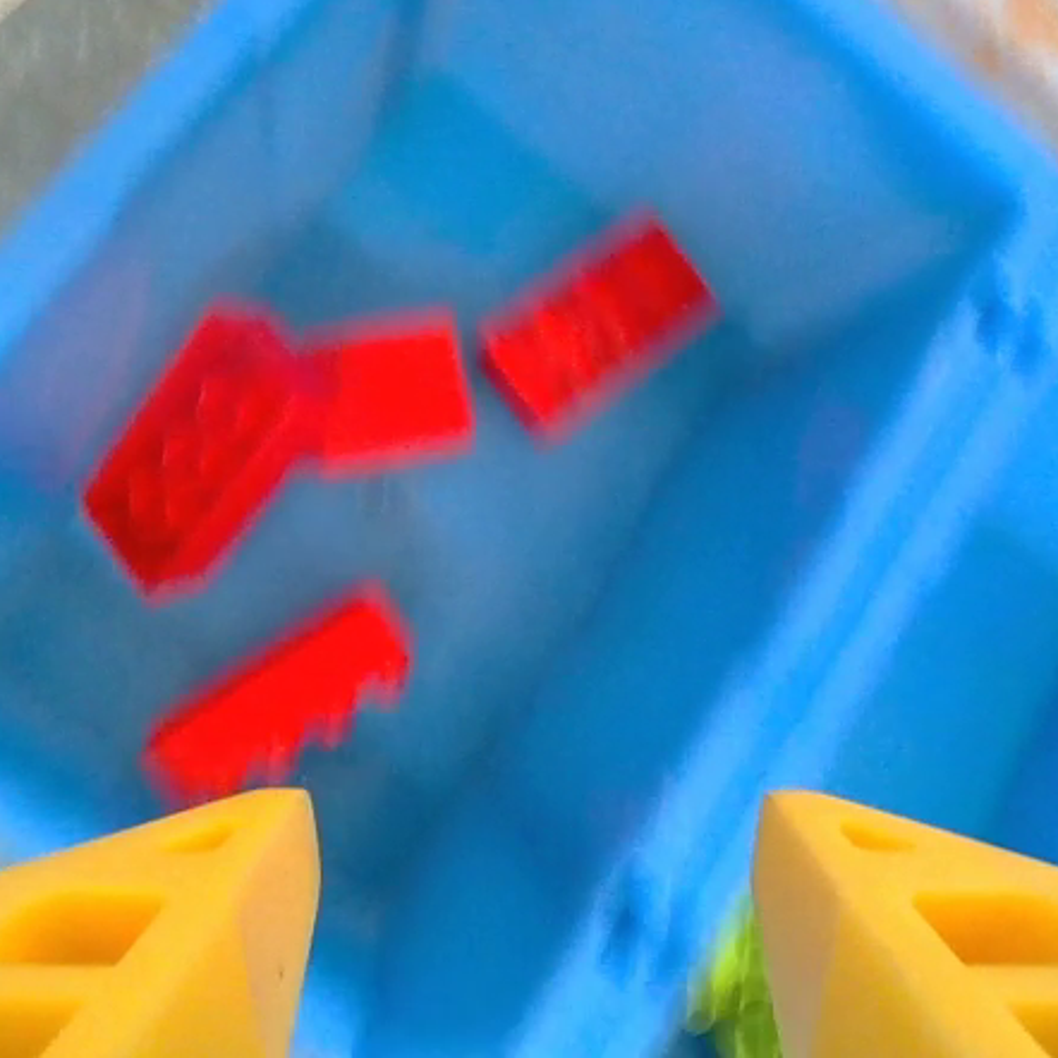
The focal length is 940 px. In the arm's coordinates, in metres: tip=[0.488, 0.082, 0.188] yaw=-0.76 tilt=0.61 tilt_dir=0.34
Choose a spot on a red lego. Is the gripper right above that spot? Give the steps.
Red lego: pixel (298, 692)
Going straight down, the gripper lands at: (371, 682)
Gap right in the image ≈ -0.016 m
Gap up in the image ≈ -0.002 m
Image right, in the arm's axes = (cos(yaw), sin(yaw)) = (cos(-0.76), sin(-0.76)) = (0.725, -0.689)
Image up, in the arm's axes = (-sin(yaw), cos(yaw)) = (0.689, 0.725)
Move = gap right × image right + gap up × image up = -0.016 × (0.725, -0.689) + (-0.002) × (0.689, 0.725) = (-0.013, 0.010) m
New position = tip + move = (0.488, 0.082) + (-0.013, 0.010) = (0.475, 0.092) m
Length of the move = √((-0.013)² + 0.010²) = 0.016 m
Lined up (within 0.02 m)? 0.016 < 0.02, so yes
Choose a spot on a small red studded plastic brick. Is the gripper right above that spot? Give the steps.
Small red studded plastic brick: pixel (228, 417)
Going straight down, the gripper lands at: (371, 682)
Gap right in the image ≈ -0.032 m
Gap up in the image ≈ 0.063 m
Image right, in the arm's axes = (cos(yaw), sin(yaw)) = (cos(-0.76), sin(-0.76)) = (0.725, -0.689)
Image up, in the arm's axes = (-sin(yaw), cos(yaw)) = (0.689, 0.725)
Move = gap right × image right + gap up × image up = -0.032 × (0.725, -0.689) + 0.063 × (0.689, 0.725) = (0.020, 0.068) m
New position = tip + move = (0.488, 0.082) + (0.020, 0.068) = (0.508, 0.150) m
Length of the move = √(0.020² + 0.068²) = 0.071 m
Lined up (within 0.02 m)? 0.071 ≥ 0.02, so no
